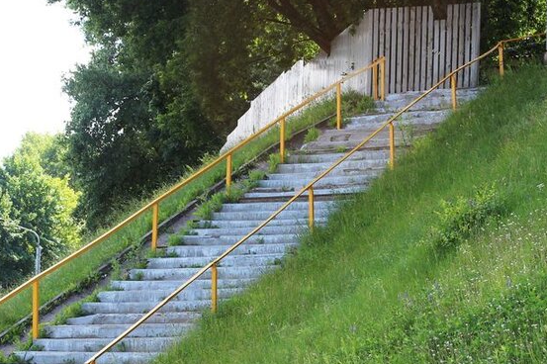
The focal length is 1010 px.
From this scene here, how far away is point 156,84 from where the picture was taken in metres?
40.6

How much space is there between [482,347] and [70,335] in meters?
8.20

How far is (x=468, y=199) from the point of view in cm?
1217

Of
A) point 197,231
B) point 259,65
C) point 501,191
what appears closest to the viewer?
point 501,191

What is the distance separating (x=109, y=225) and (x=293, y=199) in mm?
10291

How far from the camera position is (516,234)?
33.0 feet

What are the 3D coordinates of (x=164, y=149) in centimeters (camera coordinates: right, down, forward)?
(-423, -124, 3914)

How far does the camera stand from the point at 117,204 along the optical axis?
40.6 meters

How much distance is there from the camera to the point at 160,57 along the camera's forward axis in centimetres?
2915

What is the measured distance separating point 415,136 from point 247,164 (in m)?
3.82

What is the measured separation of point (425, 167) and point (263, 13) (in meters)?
14.8

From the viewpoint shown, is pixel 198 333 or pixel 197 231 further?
pixel 197 231

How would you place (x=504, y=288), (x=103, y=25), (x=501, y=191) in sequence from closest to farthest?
1. (x=504, y=288)
2. (x=501, y=191)
3. (x=103, y=25)

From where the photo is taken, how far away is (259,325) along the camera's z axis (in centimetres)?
1217

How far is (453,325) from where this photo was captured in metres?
8.38

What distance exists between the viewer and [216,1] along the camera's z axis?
25.4 metres

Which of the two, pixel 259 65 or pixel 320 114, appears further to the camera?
pixel 259 65

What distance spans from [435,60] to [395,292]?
15.3 meters

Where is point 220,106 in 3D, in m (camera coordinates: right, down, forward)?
(-1.67, -2.35, 31.52)

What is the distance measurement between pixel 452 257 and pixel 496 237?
1.73ft

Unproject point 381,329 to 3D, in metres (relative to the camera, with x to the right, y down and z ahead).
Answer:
(0.99, 1.36, 9.25)

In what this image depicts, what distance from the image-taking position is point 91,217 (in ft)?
138

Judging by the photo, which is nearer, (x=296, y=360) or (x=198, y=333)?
(x=296, y=360)
